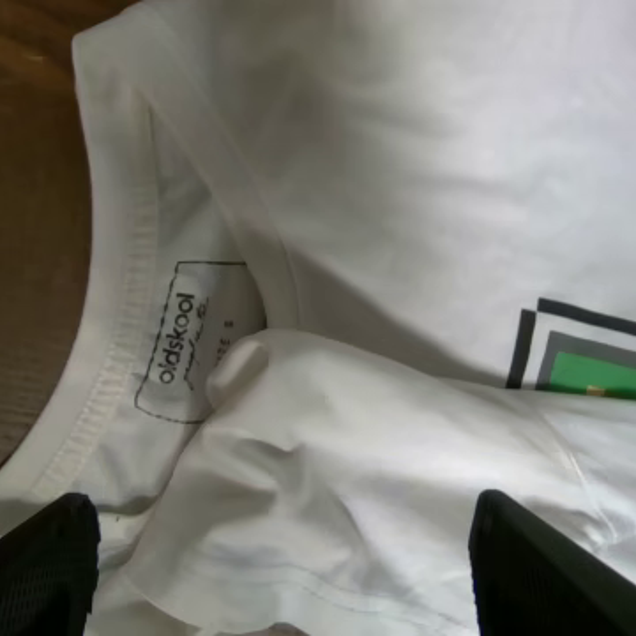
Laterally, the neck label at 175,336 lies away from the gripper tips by 3.4 centimetres left.
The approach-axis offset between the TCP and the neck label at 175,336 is 11.1 centimetres.
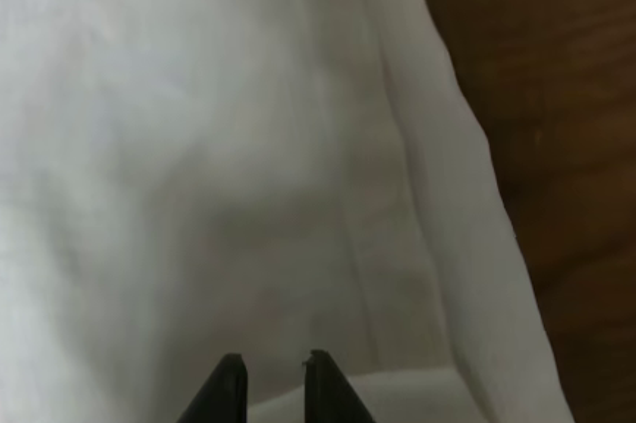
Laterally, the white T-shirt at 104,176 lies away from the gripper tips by 4.9 centimetres left.
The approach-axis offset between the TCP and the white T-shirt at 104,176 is 5.6 centimetres.
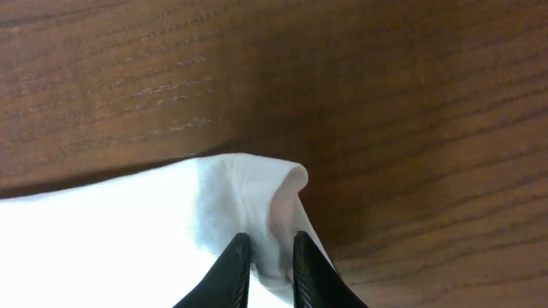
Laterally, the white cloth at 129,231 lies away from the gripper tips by 5.6 centimetres left.
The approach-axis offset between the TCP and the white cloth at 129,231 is 1.4 centimetres.
